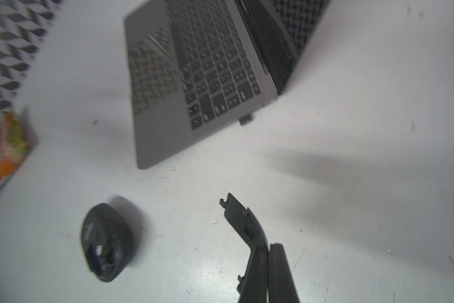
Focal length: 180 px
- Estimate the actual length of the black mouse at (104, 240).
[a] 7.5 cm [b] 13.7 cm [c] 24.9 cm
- [a] 7.5 cm
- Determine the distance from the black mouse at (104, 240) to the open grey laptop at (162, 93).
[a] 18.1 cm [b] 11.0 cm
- [a] 18.1 cm
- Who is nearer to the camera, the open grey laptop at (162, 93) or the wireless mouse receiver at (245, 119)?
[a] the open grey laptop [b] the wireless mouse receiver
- [b] the wireless mouse receiver
